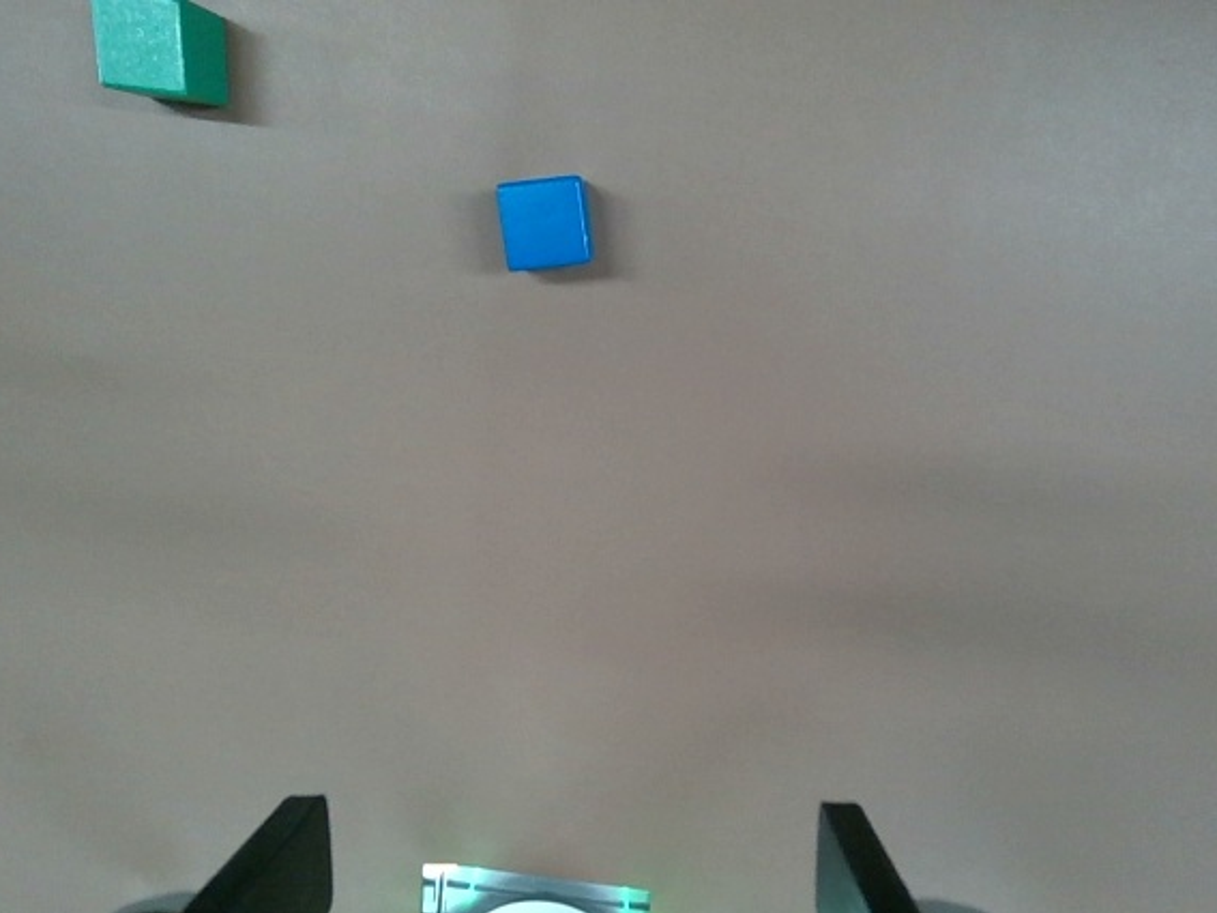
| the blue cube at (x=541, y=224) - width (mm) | 53 |
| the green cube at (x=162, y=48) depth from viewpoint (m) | 0.454 |
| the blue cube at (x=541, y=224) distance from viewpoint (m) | 0.486 |
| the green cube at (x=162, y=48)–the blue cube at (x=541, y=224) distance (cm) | 22.7 |
